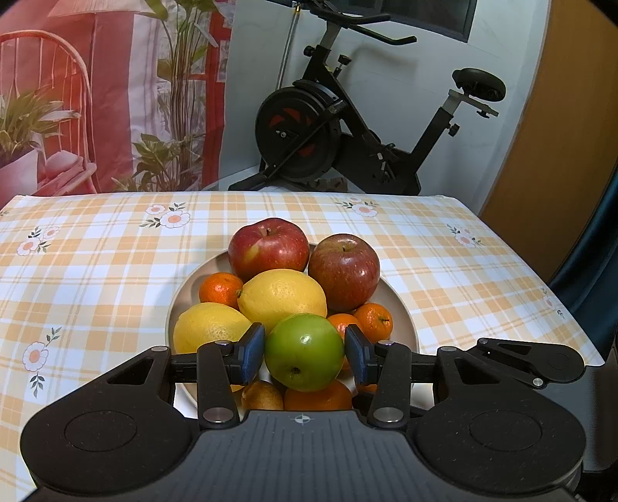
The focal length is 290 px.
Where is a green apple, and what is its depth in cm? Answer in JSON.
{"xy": [303, 351], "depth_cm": 13.6}
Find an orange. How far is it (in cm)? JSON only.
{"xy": [335, 396], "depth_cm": 16.2}
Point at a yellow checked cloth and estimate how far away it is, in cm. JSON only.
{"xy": [93, 270], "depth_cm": 24.3}
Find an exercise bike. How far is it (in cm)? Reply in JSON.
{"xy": [301, 140], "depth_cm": 123.4}
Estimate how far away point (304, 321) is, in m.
0.15
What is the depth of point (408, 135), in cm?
121.9
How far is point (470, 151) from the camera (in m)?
1.09
